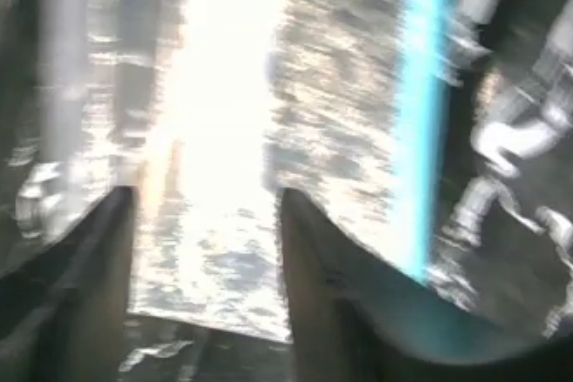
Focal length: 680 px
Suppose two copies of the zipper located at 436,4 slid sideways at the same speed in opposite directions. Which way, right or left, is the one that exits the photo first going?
right
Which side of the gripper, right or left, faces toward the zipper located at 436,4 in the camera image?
right
